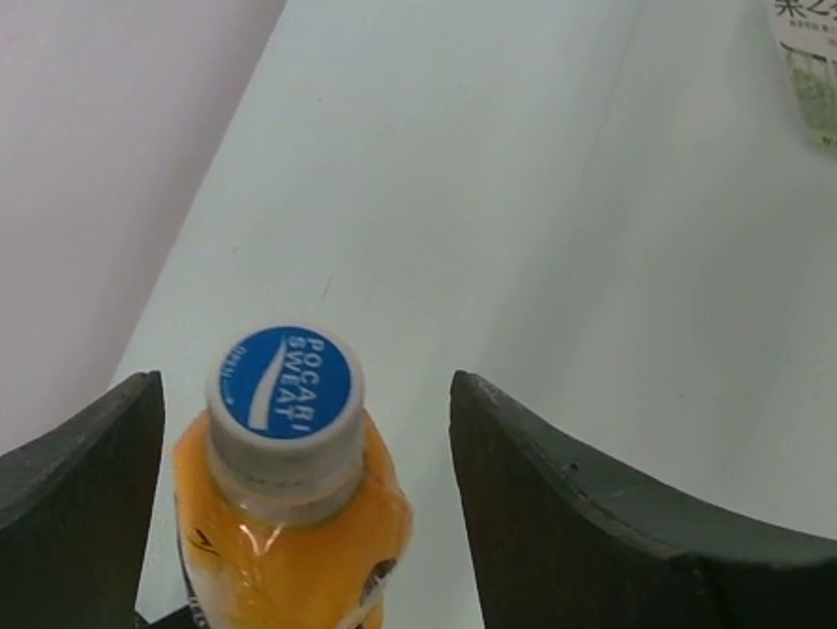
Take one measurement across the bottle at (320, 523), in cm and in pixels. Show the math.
True span ~ 5.3 cm
Endpoints: (178, 538), (410, 515)
Span in the image = sqrt((410 - 178)**2 + (538 - 515)**2) = 233 px
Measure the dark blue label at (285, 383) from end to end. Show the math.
True span ~ 2.5 cm
Endpoints: (220, 383), (351, 383)
Span in the image = 351 - 220 = 131 px
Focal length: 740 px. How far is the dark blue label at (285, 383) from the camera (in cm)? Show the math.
Distance = focal length * true span / span in the image = 740 * 2.5 / 131 = 14.1 cm
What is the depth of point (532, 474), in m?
0.094
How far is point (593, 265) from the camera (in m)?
0.464
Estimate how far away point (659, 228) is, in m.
0.445
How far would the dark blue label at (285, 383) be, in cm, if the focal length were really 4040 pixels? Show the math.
Distance = focal length * true span / span in the image = 4040 * 2.5 / 131 = 77.1 cm
